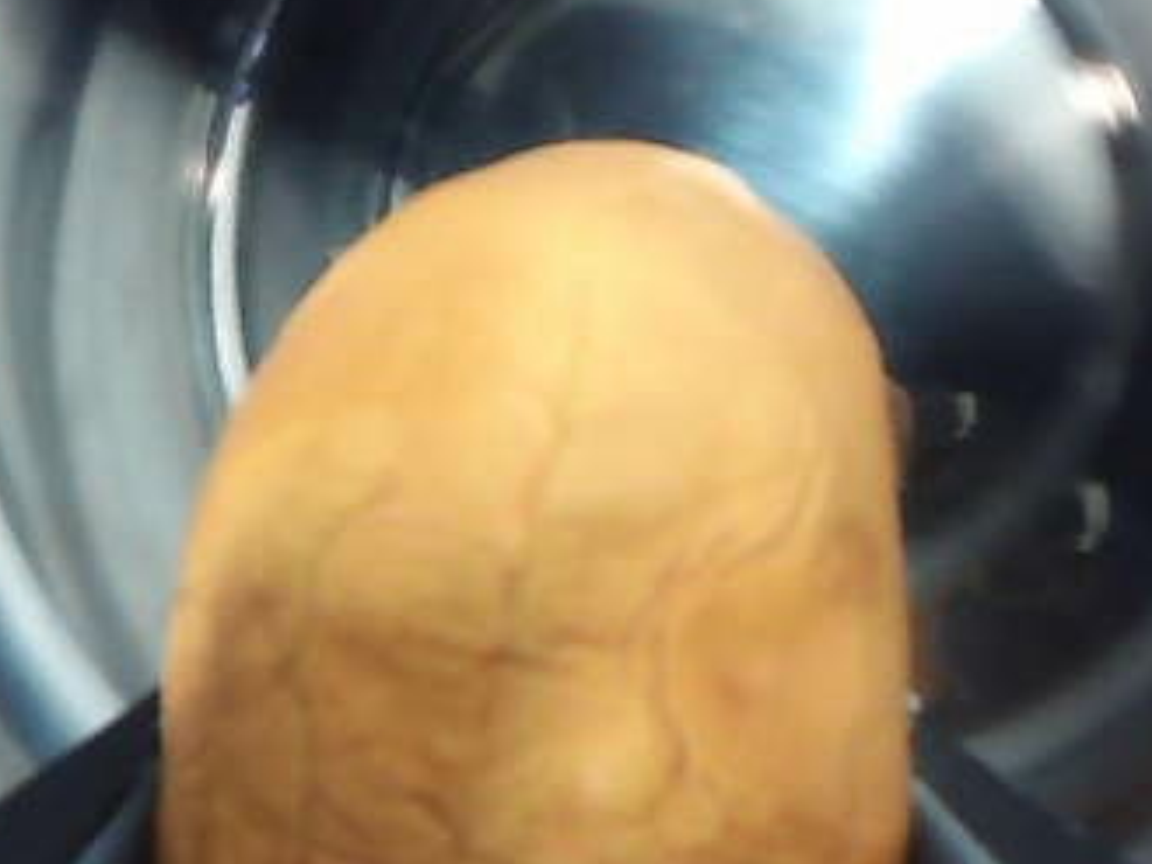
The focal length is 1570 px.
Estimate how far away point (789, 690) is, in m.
0.093
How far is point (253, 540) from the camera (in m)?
0.095
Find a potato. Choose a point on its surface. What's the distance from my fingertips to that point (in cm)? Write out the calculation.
Where the fingertips would meet: at (555, 793), depth ~ 12.3 cm
Potato: at (533, 820), depth ~ 8.6 cm
Ahead = object depth - fingertip depth = 8.6 - 12.3 = -3.7 cm
Right of the fingertips ~ -0.1 cm
Down from the fingertips ~ -0.7 cm
Total distance = sqrt(ahead**2 + right**2 + down**2) = sqrt((-3.7)**2 + (-0.1)**2 + (-0.7)**2) = 3.8 cm
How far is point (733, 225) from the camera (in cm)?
10.6
